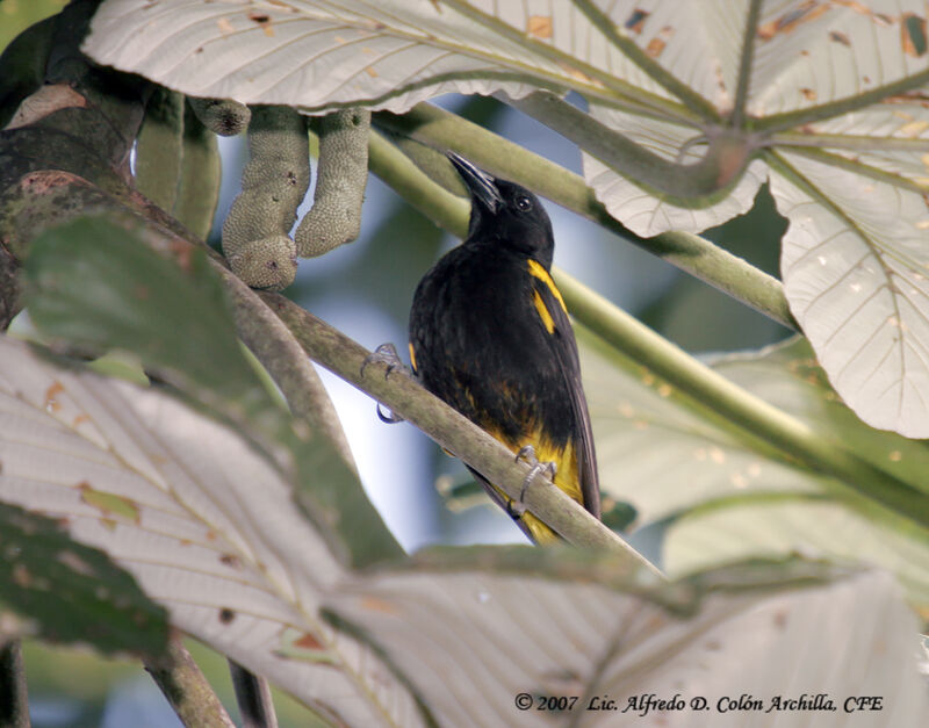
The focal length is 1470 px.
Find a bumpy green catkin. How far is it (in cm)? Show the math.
Position in the image: (269, 199)
Edge pixels: (256, 287), (281, 106)
Size in pixels = sqrt((281 - 256)**2 + (287 - 106)**2) = 183 px
True size ~ 6.9 cm
Distance from the camera = focal length * true size / size in pixels = 1470 * 6.9 / 183 = 55.4 cm
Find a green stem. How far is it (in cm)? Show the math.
Position in the image: (577, 201)
Edge pixels: (379, 114), (786, 302)
Size in pixels = sqrt((786 - 379)**2 + (302 - 114)**2) = 448 px
True size ~ 17.2 cm
Distance from the camera = focal length * true size / size in pixels = 1470 * 17.2 / 448 = 56.4 cm
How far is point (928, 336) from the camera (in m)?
0.542
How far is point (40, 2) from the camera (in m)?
0.627
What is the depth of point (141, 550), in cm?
41.0
